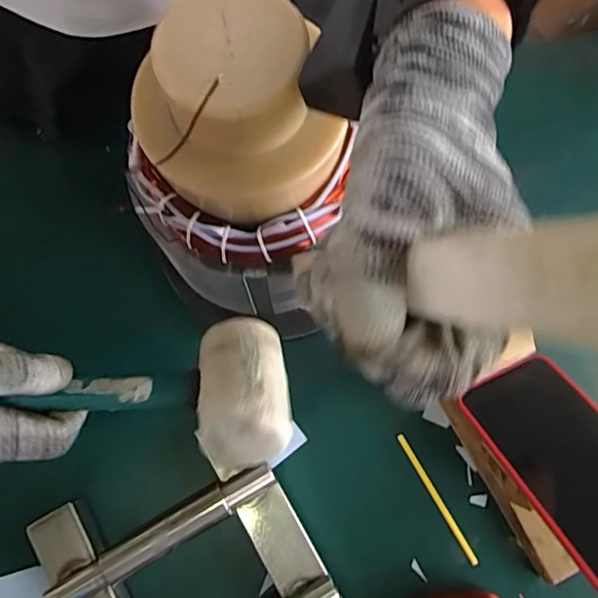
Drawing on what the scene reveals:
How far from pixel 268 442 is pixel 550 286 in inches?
8.36

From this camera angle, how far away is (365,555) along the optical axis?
419mm

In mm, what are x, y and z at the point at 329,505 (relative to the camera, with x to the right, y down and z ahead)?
(24, 161, 427)

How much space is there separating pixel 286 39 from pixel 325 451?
304 millimetres

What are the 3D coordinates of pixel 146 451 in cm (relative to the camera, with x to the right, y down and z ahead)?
(-12.8, 12.9, 46.0)

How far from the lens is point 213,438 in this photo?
27.1cm

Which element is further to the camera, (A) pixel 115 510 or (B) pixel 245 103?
(A) pixel 115 510

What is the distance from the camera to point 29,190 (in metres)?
0.510

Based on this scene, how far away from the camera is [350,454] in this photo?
43.9 cm

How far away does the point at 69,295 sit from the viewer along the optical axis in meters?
0.496

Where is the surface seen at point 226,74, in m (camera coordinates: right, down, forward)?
(-0.032, -0.100, 0.245)

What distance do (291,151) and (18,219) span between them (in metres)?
0.345

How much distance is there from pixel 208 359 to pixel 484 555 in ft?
0.924

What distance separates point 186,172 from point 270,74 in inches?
2.59

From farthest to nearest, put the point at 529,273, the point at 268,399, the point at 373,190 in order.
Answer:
the point at 268,399
the point at 373,190
the point at 529,273

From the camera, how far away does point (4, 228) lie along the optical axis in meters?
0.506

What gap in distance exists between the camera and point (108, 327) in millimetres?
492

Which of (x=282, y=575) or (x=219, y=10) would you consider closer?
(x=219, y=10)

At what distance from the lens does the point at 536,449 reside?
1.326ft

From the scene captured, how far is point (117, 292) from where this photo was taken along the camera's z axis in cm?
49.5

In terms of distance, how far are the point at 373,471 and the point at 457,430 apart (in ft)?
0.243

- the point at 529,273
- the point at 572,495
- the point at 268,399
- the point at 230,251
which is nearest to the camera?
the point at 529,273
